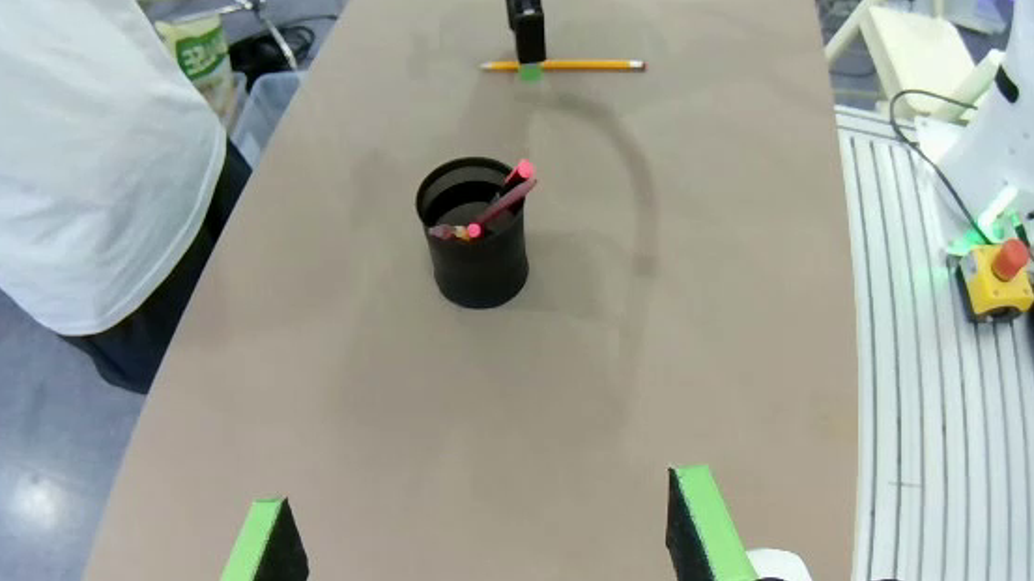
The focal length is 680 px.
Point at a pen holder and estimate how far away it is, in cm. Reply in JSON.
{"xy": [483, 269], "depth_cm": 52.3}
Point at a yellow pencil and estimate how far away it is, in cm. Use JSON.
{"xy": [500, 64], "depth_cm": 72.2}
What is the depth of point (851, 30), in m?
1.113
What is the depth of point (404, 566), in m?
0.475
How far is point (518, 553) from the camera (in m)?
0.472
